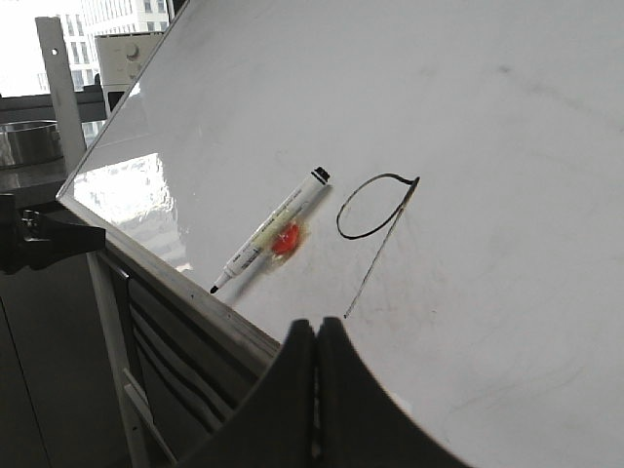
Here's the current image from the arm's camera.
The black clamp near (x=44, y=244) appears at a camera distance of 42.9 cm.
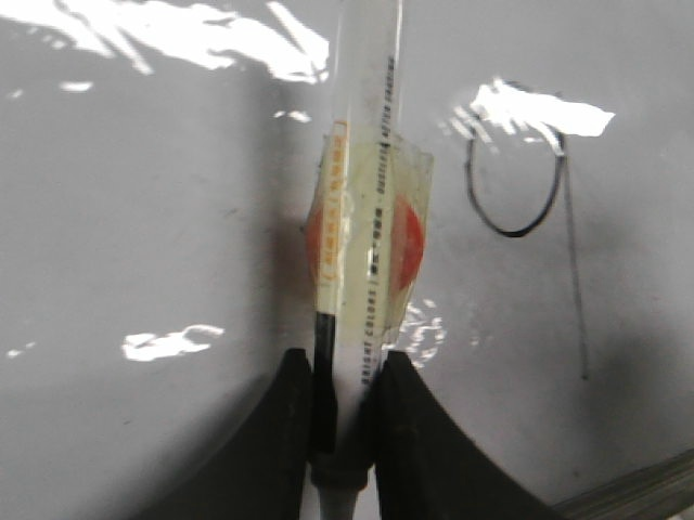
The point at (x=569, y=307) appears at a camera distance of 19.8 cm.
